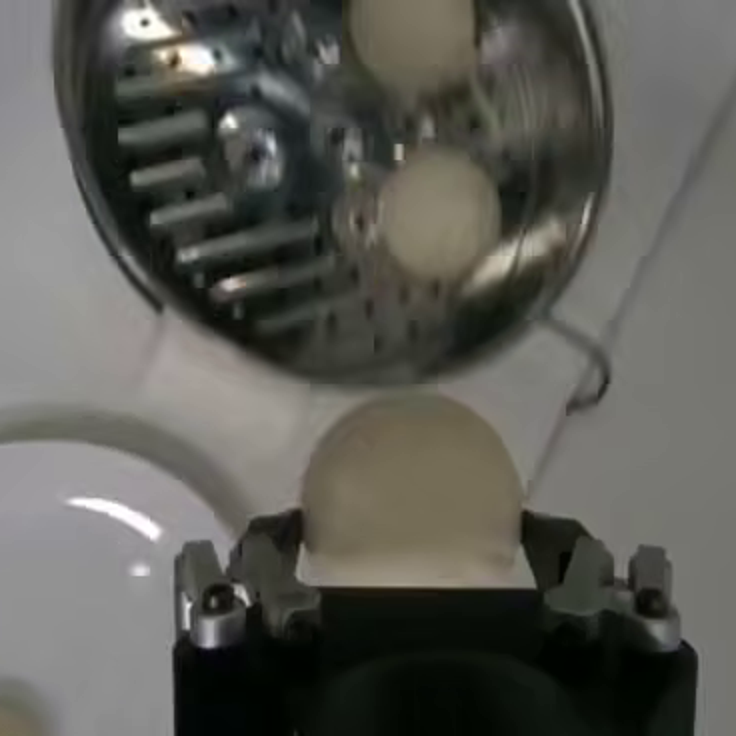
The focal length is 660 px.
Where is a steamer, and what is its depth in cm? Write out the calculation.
Location: (337, 183)
Edges: (87, 205), (601, 205)
Apparent size = 601 - 87 = 514 px
True size ≈ 27.8 cm
Depth = focal length × true size / apparent size = 660 × 27.8 / 514 = 35.7 cm
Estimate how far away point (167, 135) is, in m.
0.357
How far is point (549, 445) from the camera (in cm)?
62.6
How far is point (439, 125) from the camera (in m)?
0.412
